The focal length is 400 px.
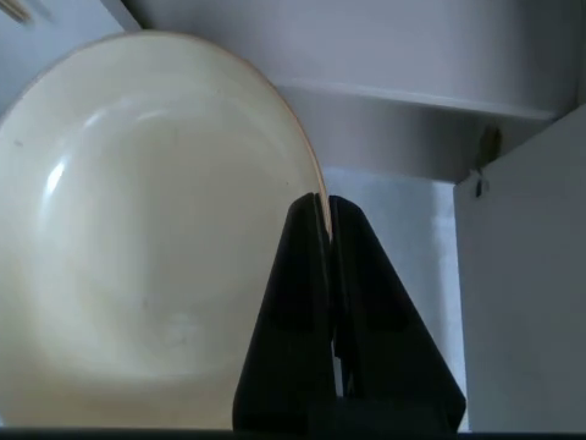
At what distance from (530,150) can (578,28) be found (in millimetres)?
124

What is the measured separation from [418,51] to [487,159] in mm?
238

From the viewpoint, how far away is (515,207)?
476 mm

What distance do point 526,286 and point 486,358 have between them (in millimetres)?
159

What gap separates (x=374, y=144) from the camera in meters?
0.69

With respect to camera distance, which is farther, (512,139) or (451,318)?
(451,318)

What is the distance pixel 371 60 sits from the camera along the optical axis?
15.81 inches

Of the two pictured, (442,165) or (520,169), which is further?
(442,165)

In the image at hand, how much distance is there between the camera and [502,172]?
0.51 m

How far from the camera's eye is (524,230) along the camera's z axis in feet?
1.49

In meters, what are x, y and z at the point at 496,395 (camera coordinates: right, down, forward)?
(0.269, 0.232, 0.523)

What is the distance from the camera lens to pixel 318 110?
2.266 feet

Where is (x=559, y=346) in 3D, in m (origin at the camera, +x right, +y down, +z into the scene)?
(0.264, 0.125, 0.389)

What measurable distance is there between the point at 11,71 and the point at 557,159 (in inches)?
23.75

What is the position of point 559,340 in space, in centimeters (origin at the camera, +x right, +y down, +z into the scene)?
(26.4, 11.9, 38.9)

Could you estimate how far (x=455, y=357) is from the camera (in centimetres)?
74.0

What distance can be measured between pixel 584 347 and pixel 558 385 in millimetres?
62

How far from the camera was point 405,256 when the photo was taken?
0.78 metres

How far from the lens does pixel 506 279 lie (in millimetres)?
502

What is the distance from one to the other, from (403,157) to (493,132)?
0.16 m

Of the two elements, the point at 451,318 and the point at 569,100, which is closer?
the point at 569,100
